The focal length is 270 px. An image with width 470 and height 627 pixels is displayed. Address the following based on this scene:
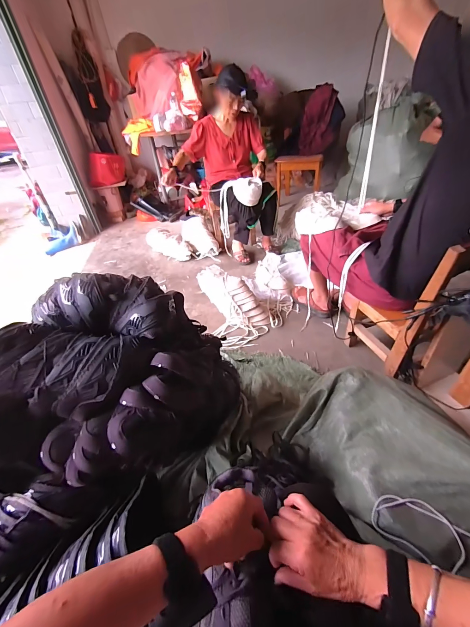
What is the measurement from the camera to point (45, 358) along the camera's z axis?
577 millimetres

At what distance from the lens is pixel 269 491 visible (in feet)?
1.440

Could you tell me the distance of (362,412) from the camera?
0.836 m

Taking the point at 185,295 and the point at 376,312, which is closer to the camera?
the point at 376,312

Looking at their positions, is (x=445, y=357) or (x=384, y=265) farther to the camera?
(x=445, y=357)

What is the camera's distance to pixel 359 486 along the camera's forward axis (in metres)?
0.712

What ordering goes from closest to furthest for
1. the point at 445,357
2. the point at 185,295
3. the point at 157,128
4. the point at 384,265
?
the point at 384,265
the point at 445,357
the point at 185,295
the point at 157,128

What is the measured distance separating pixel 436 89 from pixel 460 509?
97.2 centimetres

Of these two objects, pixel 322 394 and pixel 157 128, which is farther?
pixel 157 128

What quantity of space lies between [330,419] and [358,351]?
0.452 m

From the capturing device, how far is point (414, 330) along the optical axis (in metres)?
0.892

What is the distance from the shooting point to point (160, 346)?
64.7cm

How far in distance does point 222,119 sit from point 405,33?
1414mm

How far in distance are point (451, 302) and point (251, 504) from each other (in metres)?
0.772

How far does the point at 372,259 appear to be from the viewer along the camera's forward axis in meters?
0.937

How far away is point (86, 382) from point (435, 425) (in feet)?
2.982

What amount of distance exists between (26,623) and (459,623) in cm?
39.0

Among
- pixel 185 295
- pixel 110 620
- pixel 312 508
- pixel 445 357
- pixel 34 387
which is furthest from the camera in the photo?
pixel 185 295

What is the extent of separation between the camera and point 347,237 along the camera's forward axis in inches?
41.48

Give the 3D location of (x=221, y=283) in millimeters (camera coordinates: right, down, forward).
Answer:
(-69, -151, 1391)

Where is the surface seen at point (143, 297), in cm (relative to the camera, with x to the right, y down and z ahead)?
(-21.9, -3.9, 65.9)

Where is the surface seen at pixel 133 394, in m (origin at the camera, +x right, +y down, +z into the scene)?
(-0.214, 0.172, 0.579)

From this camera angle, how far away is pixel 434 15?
0.611 m
